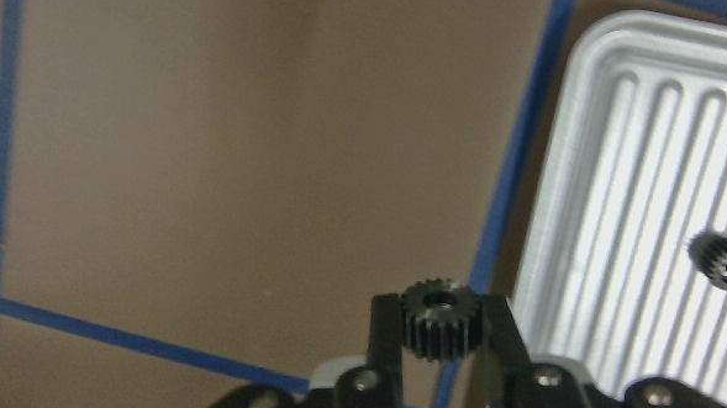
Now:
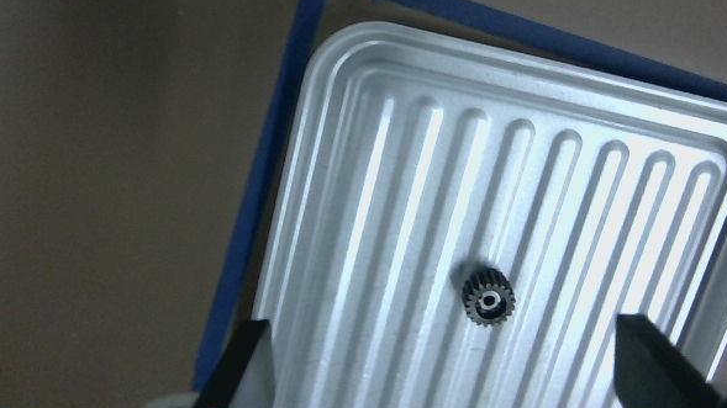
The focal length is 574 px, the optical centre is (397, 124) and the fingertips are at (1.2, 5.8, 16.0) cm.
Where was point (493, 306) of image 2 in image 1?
out of view
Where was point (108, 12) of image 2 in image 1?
[384, 14]
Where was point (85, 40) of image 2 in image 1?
[365, 40]
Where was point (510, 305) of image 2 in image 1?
out of view
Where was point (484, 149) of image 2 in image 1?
[723, 127]
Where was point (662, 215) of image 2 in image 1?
out of view
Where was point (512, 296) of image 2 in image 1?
out of view
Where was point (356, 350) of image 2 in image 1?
[599, 314]
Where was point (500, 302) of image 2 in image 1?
out of view
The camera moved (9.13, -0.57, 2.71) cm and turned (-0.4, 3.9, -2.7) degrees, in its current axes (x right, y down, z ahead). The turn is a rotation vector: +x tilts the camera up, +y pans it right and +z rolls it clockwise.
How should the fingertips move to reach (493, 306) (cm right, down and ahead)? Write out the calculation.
In image 1: out of view, so can't triangulate
Depth by eye ≈ 24.3 cm
Right of the camera = (x − centre x) × depth / focal length = (493 − 397) × 24.3 / 574 = 4.1 cm
Down from the camera = (y − centre y) × depth / focal length = (306 − 124) × 24.3 / 574 = 7.7 cm
Offset = (right, down, depth) − fingertips = (4.1, 7.7, 24.3) − (1.2, 5.8, 16.0) = (2.9, 1.9, 8.3) cm
Between the fingers? no
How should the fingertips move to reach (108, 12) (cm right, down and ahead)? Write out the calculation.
In image 1: (384, 14)
Lens distortion: small
With the camera's turn undone = (384, 14) rotated by (0.4, -3.9, 2.7) degrees = (350, 8)
Disparity in x = 350 − 108 = 242 px
Pixels from centre = 350 − 397 = -47 px
Depth = (focal length × move right − pixels from centre × move ahead) / disparity = (574 × 9.13 − (-47) × 2.71) / 242 = (5240.62 − (-127.37)) / 242 = 5367.99 / 242 = 22.2 cm
Right of the camera = (x − centre x) × depth / focal length = (108 − 397) × 22.2 / 574 = -11.2 cm
Down from the camera = (y − centre y) × depth / focal length = (12 − 124) × 22.2 / 574 = -4.3 cm
Offset = (right, down, depth) − fingertips = (-11.2, -4.3, 22.2) − (1.2, 5.8, 16.0) = (-12.4, -10.1, 6.2) cm
Between the fingers? no
